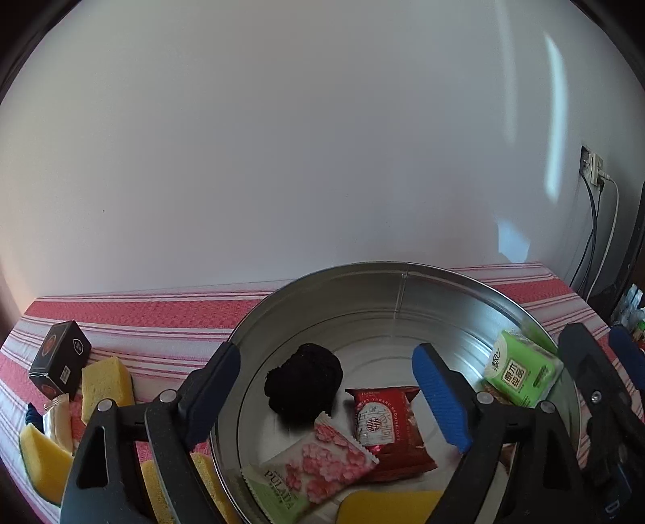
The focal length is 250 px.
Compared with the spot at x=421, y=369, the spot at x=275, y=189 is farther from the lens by 171 millimeters.
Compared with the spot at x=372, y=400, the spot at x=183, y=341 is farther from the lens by 80 millimeters.
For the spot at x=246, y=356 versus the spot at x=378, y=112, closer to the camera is the spot at x=246, y=356.
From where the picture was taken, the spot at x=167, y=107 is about 190 millimeters away.
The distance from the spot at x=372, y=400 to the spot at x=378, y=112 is 287 millimeters.
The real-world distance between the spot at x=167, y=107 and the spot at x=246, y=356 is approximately 283 millimeters.
